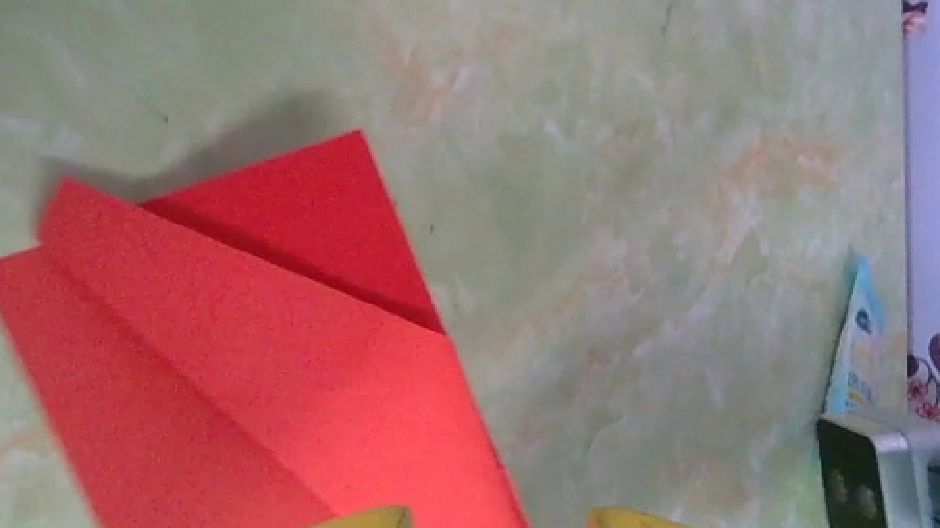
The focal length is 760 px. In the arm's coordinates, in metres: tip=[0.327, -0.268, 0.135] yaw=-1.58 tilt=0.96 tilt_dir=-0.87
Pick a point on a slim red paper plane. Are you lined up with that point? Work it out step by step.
Slim red paper plane: at (235, 351)
Spot straight below the gripper: (133, 402)
Error right in the picture ≈ 0.019 m
Error up in the picture ≈ 0.012 m
Picture right, in the arm's axes = (cos(yaw), sin(yaw)) = (cos(-1.58), sin(-1.58)) = (-0.009, -1.000)
Picture up, in the arm's axes = (-sin(yaw), cos(yaw)) = (1.000, -0.009)
Move = error right × picture right + error up × picture up = 0.019 × (-0.009, -1.000) + 0.012 × (1.000, -0.009) = (0.012, -0.019) m
Goal = tip + move = (0.327, -0.268) + (0.012, -0.019) = (0.339, -0.287) m
Length of the move = √(0.012² + (-0.019)²) = 0.022 m
Lined up (within 0.02 m)? 0.022 ≥ 0.02, so no
